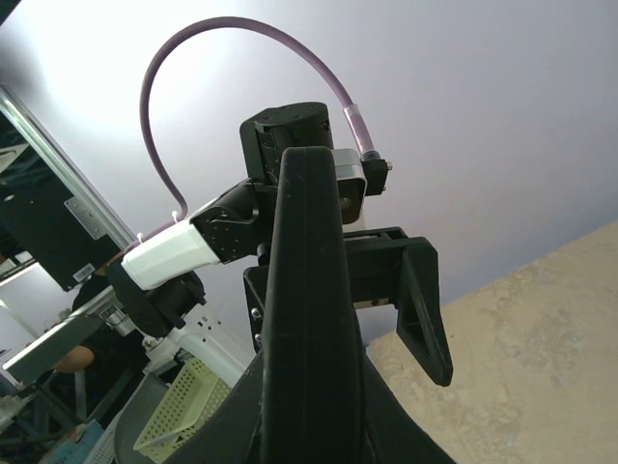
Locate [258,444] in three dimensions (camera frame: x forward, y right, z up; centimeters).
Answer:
(5.3, -0.7, -3.0)

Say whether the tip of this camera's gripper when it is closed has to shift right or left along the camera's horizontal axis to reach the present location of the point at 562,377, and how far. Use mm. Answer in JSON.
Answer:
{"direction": "right", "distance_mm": 333}

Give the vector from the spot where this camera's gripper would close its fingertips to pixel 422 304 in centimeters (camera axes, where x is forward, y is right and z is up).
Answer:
(11.4, 6.2, -0.8)

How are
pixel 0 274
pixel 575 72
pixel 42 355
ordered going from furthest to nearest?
pixel 0 274 → pixel 42 355 → pixel 575 72

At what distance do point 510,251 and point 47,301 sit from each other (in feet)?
12.861

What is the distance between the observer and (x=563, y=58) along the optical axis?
0.635 meters

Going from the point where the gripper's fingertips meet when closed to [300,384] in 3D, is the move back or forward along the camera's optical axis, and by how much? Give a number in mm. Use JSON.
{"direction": "back", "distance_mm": 43}

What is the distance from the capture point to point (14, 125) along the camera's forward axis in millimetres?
764

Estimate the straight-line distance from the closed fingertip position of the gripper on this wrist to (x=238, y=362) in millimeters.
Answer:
475

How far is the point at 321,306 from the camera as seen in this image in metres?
0.060

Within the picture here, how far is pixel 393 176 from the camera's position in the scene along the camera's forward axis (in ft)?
2.419

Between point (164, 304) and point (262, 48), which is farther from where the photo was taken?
point (262, 48)

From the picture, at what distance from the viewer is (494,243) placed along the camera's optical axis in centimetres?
76.3

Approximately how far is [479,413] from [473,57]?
0.568 m

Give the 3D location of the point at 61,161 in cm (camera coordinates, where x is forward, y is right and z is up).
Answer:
(78.2, -51.8, 14.2)

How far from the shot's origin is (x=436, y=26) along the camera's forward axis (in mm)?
635

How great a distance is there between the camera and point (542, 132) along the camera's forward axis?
0.681 m

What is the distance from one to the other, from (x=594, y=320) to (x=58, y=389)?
3.784 m

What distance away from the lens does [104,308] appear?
93.1cm

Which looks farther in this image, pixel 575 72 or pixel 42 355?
pixel 42 355

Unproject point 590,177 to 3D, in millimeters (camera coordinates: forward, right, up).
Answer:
(700, 526, 98)

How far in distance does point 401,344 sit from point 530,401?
28.0cm

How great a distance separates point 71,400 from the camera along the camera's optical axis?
3.140 m

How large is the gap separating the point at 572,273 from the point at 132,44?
0.871 m

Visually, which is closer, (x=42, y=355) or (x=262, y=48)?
(x=262, y=48)

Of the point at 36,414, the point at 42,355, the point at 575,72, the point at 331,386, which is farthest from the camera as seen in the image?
the point at 36,414

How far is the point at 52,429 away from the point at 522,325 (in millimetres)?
3658
